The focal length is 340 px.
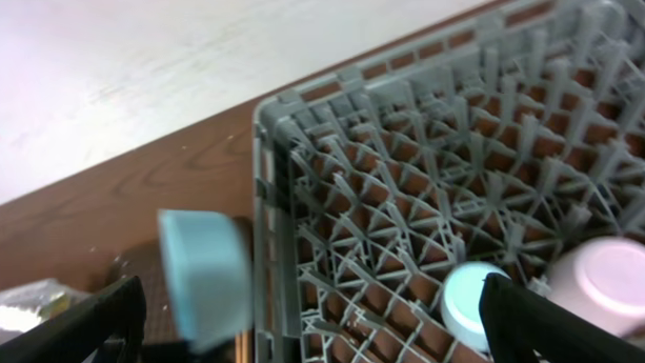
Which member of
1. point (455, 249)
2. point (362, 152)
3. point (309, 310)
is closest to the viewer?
point (455, 249)

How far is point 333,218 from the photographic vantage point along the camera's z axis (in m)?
0.471

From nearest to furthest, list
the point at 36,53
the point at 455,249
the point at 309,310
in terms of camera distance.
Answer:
the point at 455,249, the point at 309,310, the point at 36,53

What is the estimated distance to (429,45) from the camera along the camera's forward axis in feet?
1.497

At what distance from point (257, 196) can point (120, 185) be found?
0.447 metres

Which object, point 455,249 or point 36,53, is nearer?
point 455,249

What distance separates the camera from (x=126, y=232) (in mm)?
641

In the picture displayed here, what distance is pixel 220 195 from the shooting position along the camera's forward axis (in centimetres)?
59.0

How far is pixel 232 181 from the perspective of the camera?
59.6 cm

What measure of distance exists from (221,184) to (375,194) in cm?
28.3

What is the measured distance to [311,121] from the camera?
0.548 metres

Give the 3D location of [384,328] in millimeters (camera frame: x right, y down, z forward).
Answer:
(69, 165, 384)

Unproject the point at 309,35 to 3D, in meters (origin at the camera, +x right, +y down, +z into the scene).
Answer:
(-0.021, -0.246, 0.572)

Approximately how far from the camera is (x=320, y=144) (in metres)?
0.539

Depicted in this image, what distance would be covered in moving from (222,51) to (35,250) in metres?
0.612

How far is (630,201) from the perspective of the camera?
1.151 ft

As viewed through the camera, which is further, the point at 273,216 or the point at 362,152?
the point at 362,152

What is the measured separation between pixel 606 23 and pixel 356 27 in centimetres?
33.3

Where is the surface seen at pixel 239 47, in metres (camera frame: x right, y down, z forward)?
(-0.142, -0.228, 0.577)

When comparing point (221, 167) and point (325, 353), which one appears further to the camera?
point (221, 167)

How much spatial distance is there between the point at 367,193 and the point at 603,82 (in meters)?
0.306

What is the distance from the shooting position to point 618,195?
1.171 ft

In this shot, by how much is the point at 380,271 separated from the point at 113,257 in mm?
505
